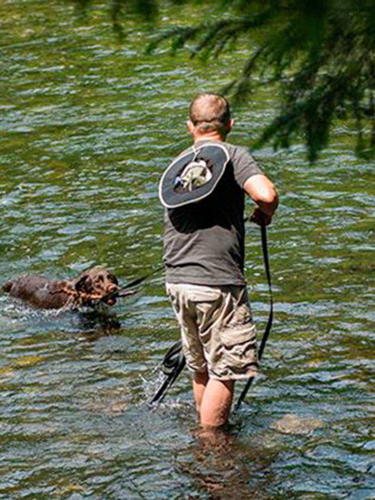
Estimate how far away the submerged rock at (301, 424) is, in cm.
1446.9
